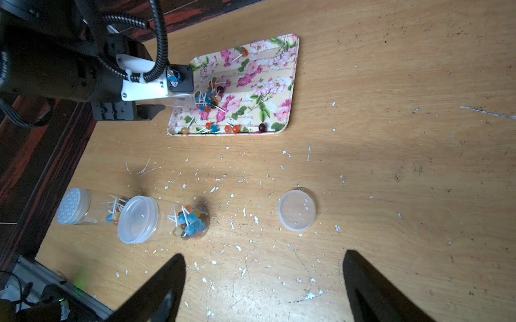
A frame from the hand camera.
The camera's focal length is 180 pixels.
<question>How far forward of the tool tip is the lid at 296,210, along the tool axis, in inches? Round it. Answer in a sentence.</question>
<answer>The gripper's remaining advance to be level with the lid at 296,210 is 6in.</answer>
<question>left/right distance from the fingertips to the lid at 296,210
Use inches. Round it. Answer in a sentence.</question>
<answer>Lining my fingers up with the lid at 296,210 takes a sideways move of 2in to the right.</answer>
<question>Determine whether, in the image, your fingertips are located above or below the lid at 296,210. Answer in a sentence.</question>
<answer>The fingertips appear below the lid at 296,210 in the image.</answer>
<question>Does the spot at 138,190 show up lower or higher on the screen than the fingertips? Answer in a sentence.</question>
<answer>The spot at 138,190 is higher in the photo.</answer>
